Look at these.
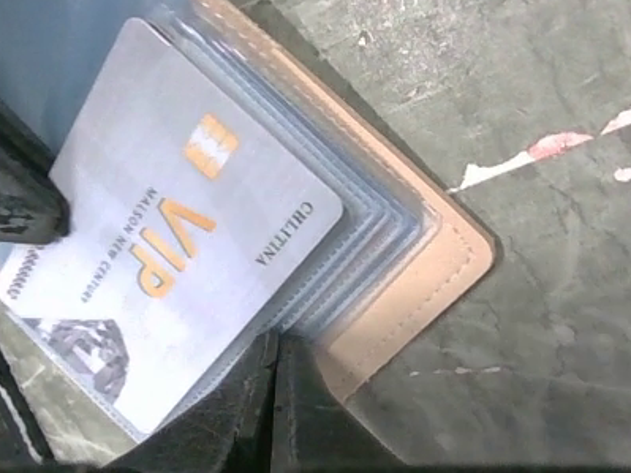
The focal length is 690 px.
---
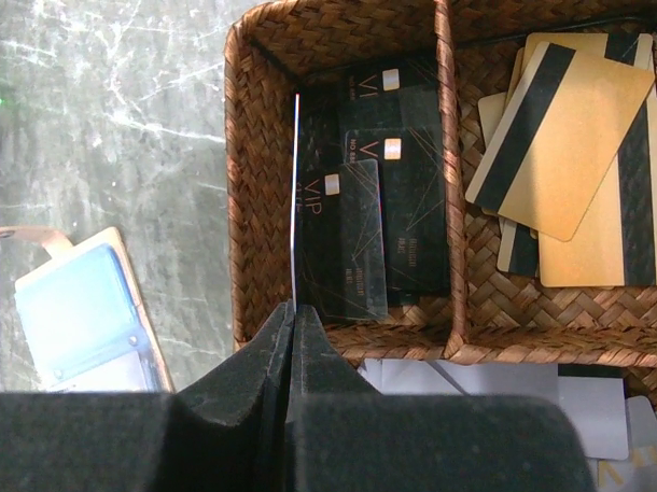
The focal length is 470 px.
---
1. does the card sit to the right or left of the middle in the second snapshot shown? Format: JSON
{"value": "right"}
